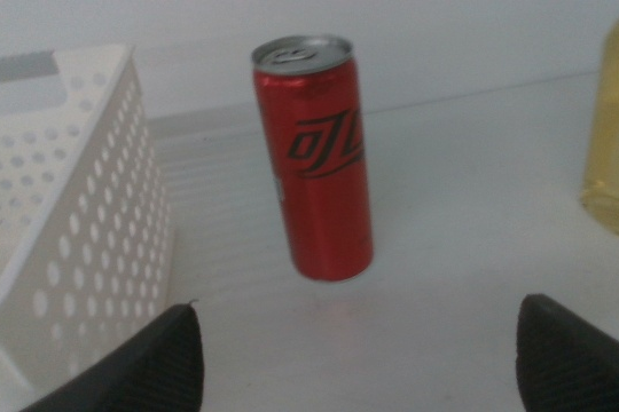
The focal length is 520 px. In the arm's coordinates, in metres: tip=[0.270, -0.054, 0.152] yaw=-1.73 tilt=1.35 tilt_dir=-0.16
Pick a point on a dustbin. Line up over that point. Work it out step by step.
Dustbin: pixel (67, 218)
Where the gripper would land: below the image
Gap right in the image ~ -0.106 m
Gap up in the image ~ 0.077 m
Image right, in the arm's axes = (cos(yaw), sin(yaw)) = (cos(-1.73), sin(-1.73)) = (-0.159, -0.987)
Image up, in the arm's axes = (-sin(yaw), cos(yaw)) = (0.987, -0.159)
Move = gap right * image right + gap up * image up = -0.106 * (-0.159, -0.987) + 0.077 * (0.987, -0.159) = (0.093, 0.092) m
New position = tip + move = (0.270, -0.054) + (0.093, 0.092) = (0.363, 0.038) m
Distance to move = sqrt(0.093**2 + 0.092**2) = 0.131 m
Already lined up (within 0.02 m)? 0.131 >= 0.02, so no
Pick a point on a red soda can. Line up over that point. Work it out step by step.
Red soda can: pixel (315, 157)
Where the gripper would land: below the image
Gap right in the image ~ -0.018 m
Gap up in the image ~ 0.159 m
Image right, in the arm's axes = (cos(yaw), sin(yaw)) = (cos(-1.73), sin(-1.73)) = (-0.159, -0.987)
Image up, in the arm's axes = (-sin(yaw), cos(yaw)) = (0.987, -0.159)
Move = gap right * image right + gap up * image up = -0.018 * (-0.159, -0.987) + 0.159 * (0.987, -0.159) = (0.160, -0.008) m
New position = tip + move = (0.270, -0.054) + (0.160, -0.008) = (0.430, -0.062) m
Distance to move = sqrt(0.160**2 + (-0.008)**2) = 0.160 m
Already lined up (within 0.02 m)? 0.160 >= 0.02, so no
